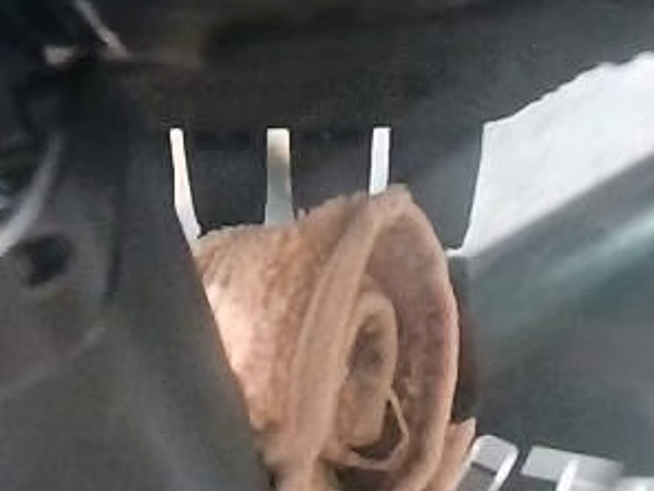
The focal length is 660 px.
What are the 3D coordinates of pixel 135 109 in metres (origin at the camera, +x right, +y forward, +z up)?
(-0.017, 0.059, 0.012)

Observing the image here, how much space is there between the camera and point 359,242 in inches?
3.16

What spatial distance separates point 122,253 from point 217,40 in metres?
0.019

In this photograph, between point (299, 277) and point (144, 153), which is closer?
point (144, 153)

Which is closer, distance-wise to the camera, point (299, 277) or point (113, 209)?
point (113, 209)

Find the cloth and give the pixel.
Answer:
(352, 383)

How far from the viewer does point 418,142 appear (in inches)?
3.93

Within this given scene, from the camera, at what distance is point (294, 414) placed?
73 mm

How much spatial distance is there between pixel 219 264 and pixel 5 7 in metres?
0.040

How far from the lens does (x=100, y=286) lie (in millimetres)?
47

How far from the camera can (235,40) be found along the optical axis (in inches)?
2.18

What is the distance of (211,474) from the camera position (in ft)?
0.192

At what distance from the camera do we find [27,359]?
46 mm

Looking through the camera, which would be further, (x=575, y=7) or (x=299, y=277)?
(x=299, y=277)

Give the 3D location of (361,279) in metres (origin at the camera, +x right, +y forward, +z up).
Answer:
(0.004, 0.081, -0.004)

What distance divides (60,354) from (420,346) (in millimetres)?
55

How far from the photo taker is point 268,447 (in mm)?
71

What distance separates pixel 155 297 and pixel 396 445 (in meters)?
0.048
